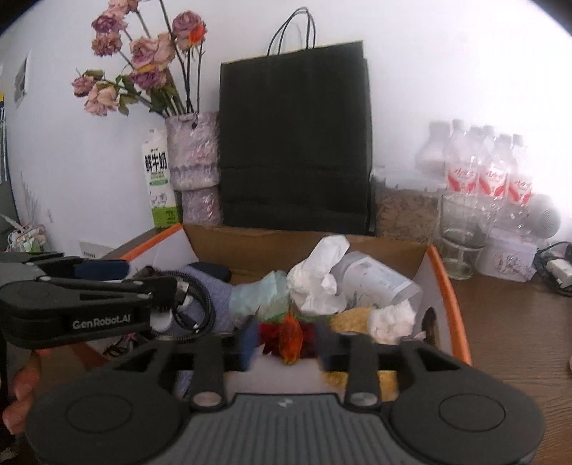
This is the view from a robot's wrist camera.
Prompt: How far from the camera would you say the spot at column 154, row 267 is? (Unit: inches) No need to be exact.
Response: about 12 inches

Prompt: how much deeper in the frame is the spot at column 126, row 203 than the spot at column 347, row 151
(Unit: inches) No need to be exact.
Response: about 16 inches

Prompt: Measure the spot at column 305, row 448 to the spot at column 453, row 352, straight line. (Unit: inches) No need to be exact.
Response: about 6 inches

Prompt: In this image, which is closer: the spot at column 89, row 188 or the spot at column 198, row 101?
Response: the spot at column 198, row 101

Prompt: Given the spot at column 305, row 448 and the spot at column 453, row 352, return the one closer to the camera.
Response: the spot at column 305, row 448

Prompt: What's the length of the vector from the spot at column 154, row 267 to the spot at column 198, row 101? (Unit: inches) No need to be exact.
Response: about 13 inches

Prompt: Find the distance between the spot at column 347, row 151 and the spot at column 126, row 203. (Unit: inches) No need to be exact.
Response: about 29 inches

